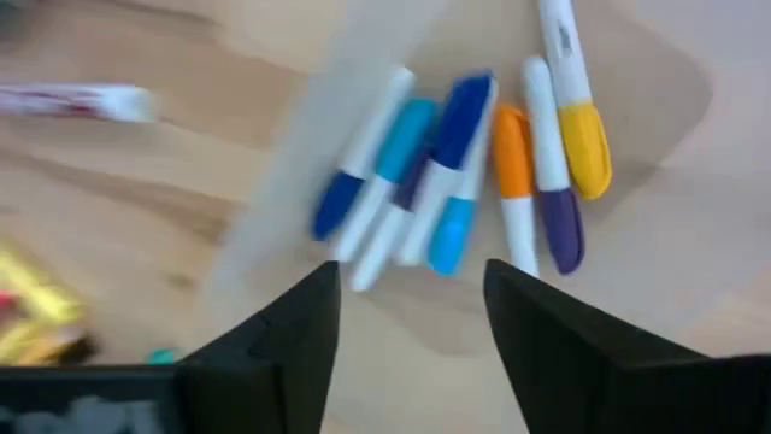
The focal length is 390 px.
the purple cap at (560, 215) long side: 0.035m.
required jaw opening for the purple cap at (560, 215): 0.014m.
viewer distance to the purple cap at (560, 215): 0.159m.
